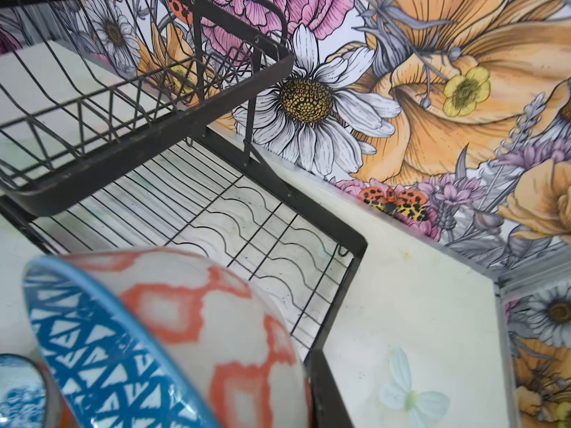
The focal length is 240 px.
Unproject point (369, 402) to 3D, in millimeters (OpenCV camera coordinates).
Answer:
(118, 247, 317)

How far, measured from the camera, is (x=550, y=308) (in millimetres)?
427

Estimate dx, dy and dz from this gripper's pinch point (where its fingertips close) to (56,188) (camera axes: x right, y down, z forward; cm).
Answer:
(-12.0, -6.7, 3.8)

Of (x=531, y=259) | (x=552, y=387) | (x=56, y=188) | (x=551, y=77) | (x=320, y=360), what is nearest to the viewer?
(x=320, y=360)

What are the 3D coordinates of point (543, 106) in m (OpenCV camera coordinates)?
(0.354, -0.138, 0.320)

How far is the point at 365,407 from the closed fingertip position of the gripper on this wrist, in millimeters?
314

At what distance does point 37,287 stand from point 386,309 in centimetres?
43.0

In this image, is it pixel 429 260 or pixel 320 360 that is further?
pixel 429 260

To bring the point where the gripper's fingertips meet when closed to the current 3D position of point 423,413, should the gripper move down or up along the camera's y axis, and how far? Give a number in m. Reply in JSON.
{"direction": "down", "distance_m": 0.215}

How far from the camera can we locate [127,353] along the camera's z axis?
4.24 inches

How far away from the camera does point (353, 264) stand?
391 mm

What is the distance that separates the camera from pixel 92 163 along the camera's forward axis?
0.140 metres

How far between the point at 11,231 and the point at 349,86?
53.5 cm

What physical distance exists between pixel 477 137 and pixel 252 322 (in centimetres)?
46.6

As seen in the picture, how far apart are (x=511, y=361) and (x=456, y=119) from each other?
45.9 centimetres

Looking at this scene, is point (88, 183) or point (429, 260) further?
point (429, 260)

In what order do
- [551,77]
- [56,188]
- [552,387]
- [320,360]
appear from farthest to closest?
[552,387] → [551,77] → [56,188] → [320,360]

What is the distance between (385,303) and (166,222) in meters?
0.383

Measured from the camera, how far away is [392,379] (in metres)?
0.340

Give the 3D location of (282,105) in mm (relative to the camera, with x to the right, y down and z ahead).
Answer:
(-5, -200, 487)

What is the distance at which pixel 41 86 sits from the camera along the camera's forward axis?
1.651ft

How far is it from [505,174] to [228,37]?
0.530 m

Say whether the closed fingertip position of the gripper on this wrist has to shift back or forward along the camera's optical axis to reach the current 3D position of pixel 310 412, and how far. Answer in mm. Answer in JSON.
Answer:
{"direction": "back", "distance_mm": 27}

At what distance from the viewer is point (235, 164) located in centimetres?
46.3

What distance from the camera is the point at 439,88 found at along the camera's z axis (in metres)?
0.358

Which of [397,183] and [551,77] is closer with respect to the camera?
[551,77]

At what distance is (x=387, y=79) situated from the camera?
38.0cm
